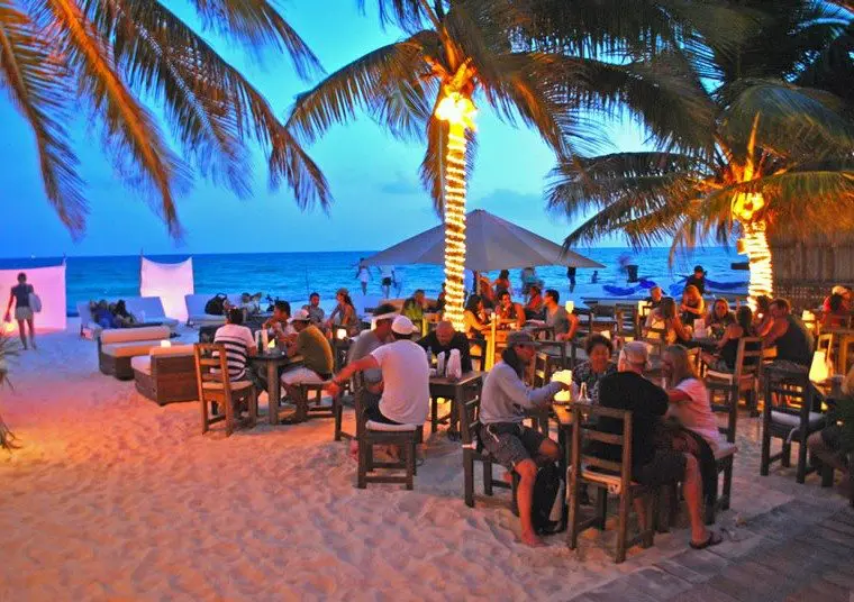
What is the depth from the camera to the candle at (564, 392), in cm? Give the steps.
Edges: (561, 370), (563, 402)
Physical size across the line of sight ~ 24.1 cm
Size in the image = sqrt((563 - 561)**2 + (402 - 370)**2) = 32 px
Focal length ~ 700 px
Distance from the camera = focal length * physical size / size in the image = 700 * 24.1 / 32 = 527.2 cm
